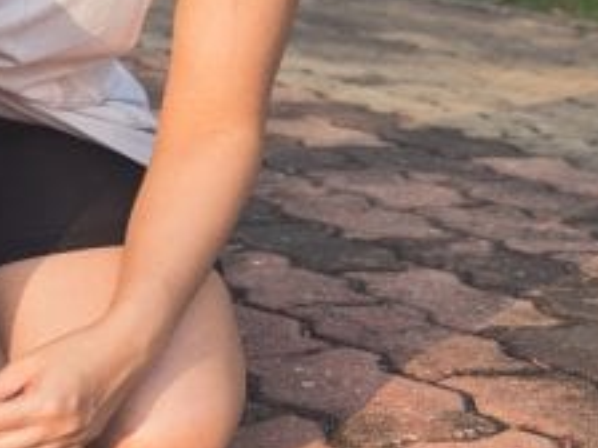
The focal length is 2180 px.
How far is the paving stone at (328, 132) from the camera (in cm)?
464.1
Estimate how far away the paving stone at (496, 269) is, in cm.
345.1
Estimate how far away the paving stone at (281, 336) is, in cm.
297.5
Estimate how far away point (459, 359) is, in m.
2.895
